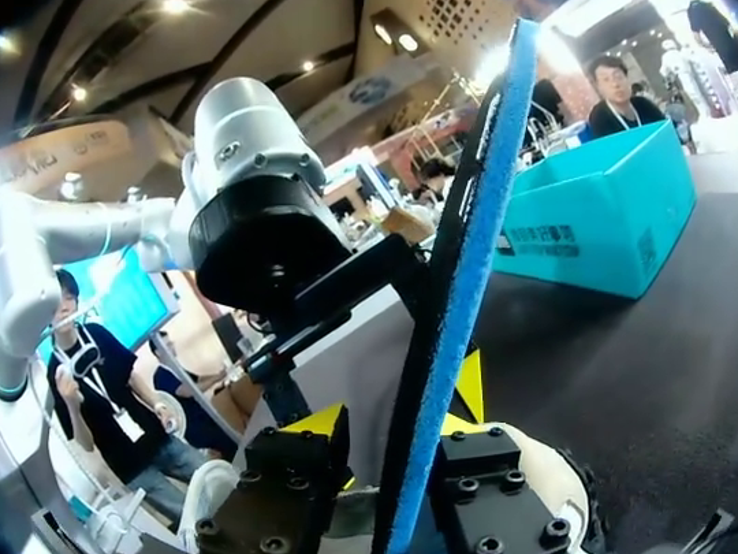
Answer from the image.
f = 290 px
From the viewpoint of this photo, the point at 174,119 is 443 centimetres away.
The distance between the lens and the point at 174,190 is 429 centimetres.
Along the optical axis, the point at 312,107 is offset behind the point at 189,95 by 176 centimetres.
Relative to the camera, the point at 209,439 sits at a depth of 129 centimetres.
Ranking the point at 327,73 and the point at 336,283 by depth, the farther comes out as the point at 327,73.
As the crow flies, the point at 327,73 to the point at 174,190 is 422 centimetres.
